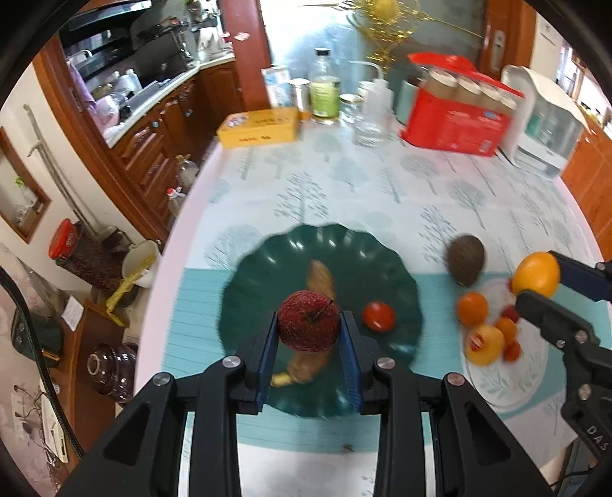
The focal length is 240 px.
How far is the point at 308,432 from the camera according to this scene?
21.1 cm

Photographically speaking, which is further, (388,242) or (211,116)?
(211,116)

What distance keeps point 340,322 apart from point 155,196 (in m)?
1.415

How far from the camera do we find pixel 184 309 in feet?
0.981

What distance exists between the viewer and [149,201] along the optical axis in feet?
3.590

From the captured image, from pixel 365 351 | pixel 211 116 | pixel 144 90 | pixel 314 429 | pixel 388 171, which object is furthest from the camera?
pixel 211 116

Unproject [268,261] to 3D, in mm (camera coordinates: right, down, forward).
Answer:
(-47, 3, 308)

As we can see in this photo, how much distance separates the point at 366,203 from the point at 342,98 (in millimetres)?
319

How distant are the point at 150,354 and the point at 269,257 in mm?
228

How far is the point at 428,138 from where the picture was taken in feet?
1.374

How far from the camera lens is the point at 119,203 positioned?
0.852m

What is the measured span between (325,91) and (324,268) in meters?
0.423

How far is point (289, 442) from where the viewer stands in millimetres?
206

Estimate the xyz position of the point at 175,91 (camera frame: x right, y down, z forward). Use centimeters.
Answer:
(-90.1, -117.5, 114.5)

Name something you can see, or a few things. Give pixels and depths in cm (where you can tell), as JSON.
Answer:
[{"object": "red tomato", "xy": [379, 315], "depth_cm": 24.7}, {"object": "dark red apple", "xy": [308, 319], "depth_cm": 10.5}, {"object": "brown banana", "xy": [322, 279], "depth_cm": 26.5}, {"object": "yellow box", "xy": [260, 126], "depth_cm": 44.8}, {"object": "white appliance", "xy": [543, 115]}, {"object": "red box", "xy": [455, 122], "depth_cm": 36.3}]

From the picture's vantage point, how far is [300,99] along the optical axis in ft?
1.566

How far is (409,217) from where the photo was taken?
349 mm

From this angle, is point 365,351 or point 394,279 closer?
point 365,351
